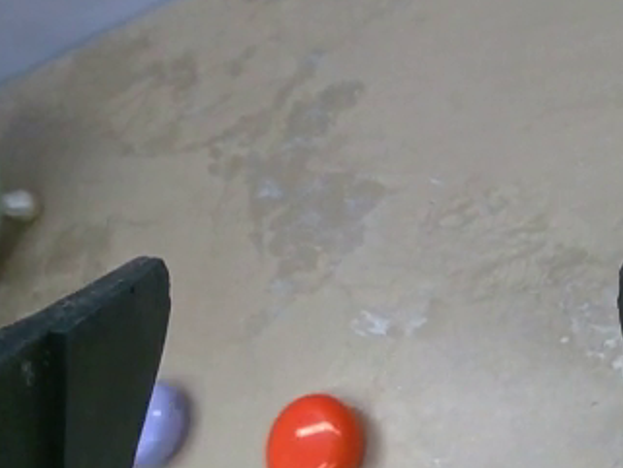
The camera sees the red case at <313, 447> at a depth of 35.3 centimeters.
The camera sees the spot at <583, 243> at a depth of 34.0 centimeters.
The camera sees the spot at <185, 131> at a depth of 57.2 centimeters.
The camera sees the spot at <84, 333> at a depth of 11.6 centimeters.
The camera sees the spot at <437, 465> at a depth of 33.8 centimeters.
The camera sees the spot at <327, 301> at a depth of 41.8 centimeters.
